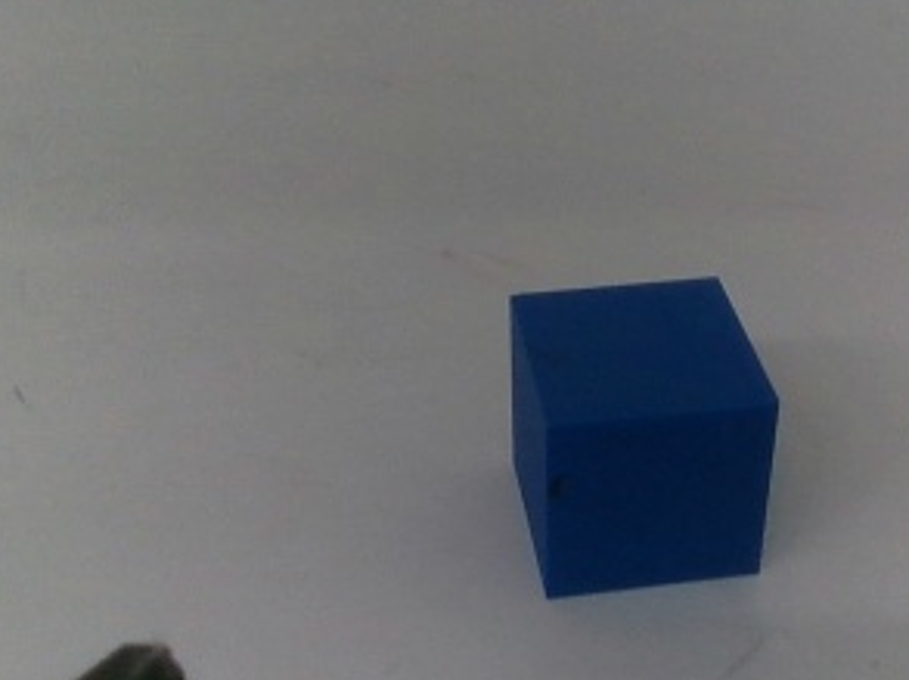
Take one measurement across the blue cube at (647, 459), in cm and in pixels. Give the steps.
Real span ~ 6.8 cm
Edges: (633, 287), (658, 584)
Span in pixels = sqrt((658 - 633)**2 + (584 - 287)**2) = 298 px
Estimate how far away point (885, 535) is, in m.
0.330
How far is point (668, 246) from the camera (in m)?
0.443
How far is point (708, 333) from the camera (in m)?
0.310
